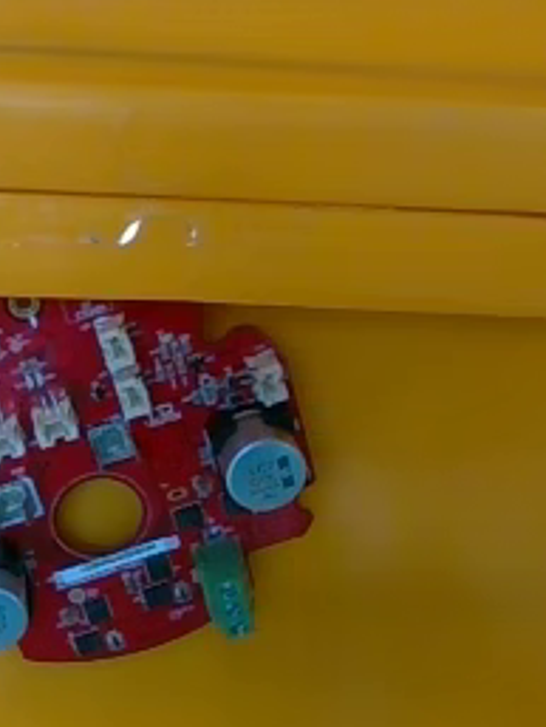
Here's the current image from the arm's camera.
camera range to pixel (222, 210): 162mm
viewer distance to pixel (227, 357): 223mm
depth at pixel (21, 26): 211mm
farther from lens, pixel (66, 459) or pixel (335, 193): pixel (66, 459)
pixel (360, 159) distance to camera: 165mm
